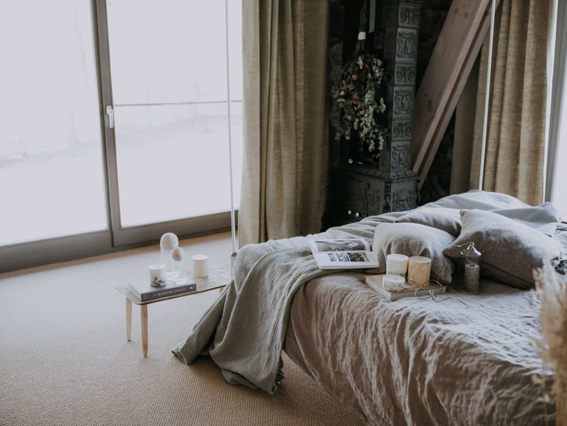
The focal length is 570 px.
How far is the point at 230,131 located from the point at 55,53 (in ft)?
4.26

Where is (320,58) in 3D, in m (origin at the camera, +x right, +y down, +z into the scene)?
(0.27, -1.12, 4.13)

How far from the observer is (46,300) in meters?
3.16

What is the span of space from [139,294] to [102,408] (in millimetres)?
462

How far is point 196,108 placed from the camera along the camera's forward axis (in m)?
4.22

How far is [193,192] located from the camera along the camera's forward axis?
14.3 ft

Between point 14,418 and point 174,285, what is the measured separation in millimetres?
770

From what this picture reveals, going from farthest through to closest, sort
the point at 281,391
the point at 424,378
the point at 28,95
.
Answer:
the point at 28,95, the point at 281,391, the point at 424,378

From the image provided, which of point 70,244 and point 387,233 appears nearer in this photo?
point 387,233

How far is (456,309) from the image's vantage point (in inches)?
69.9

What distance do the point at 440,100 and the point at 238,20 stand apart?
1.56 m

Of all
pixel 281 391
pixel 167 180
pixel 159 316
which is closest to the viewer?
pixel 281 391

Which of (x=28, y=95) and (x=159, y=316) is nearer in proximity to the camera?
(x=159, y=316)

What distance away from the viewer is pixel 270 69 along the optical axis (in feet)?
12.9

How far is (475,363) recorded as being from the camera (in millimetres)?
1492

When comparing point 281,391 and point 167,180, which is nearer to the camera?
point 281,391

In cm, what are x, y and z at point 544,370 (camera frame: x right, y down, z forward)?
(63, 38, 137)

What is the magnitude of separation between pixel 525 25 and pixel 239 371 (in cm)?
282

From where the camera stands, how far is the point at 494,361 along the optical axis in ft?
4.80

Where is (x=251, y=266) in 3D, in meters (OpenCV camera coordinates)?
(-0.13, 0.22, 2.29)

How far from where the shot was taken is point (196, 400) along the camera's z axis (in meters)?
2.21

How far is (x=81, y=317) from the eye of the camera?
9.70ft

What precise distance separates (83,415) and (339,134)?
2.55 m
